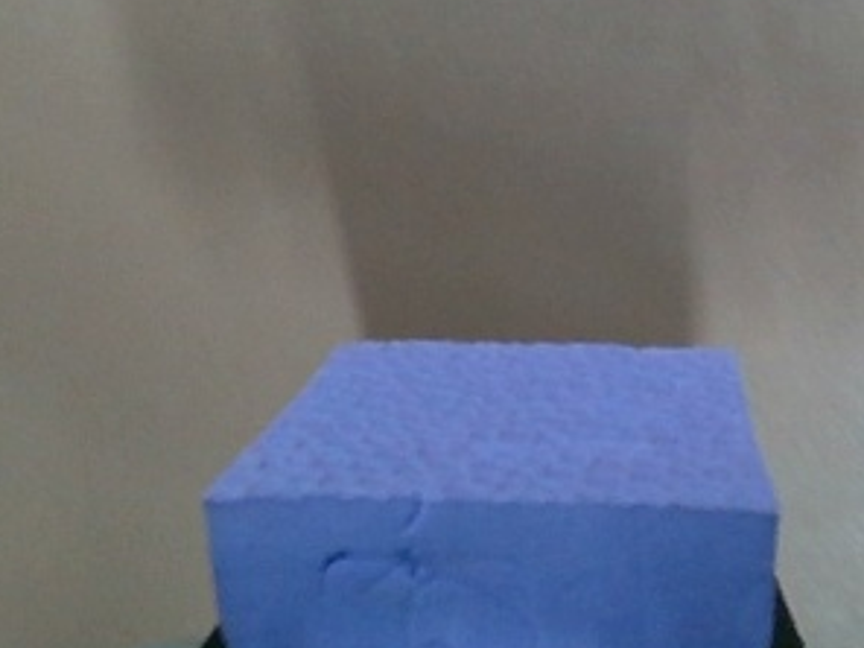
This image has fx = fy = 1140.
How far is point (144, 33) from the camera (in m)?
0.219
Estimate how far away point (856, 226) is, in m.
0.204
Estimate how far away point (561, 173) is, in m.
0.210
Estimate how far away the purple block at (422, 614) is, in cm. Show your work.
Actual size ≈ 5.6 cm
Edges: (223, 614), (772, 614)
Apparent size = 772 - 223 = 549 px
Distance from the camera = focal length × actual size / apparent size = 1140 × 5.6 / 549 = 11.6 cm
